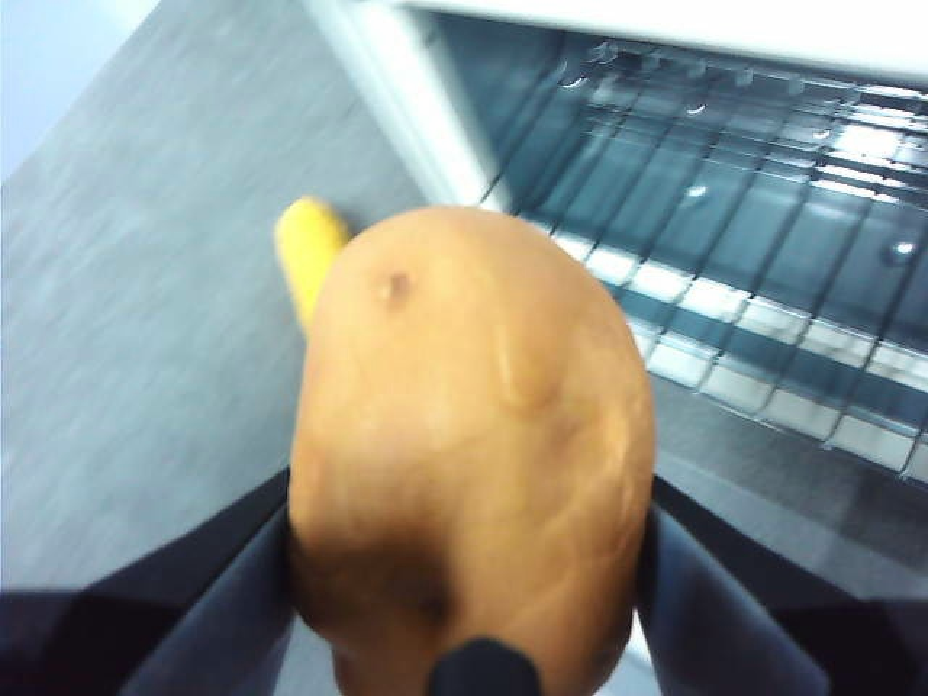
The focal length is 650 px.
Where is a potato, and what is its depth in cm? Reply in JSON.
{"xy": [471, 437], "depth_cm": 8.4}
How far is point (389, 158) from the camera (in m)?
0.469
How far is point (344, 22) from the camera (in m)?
0.238
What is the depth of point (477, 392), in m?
0.085
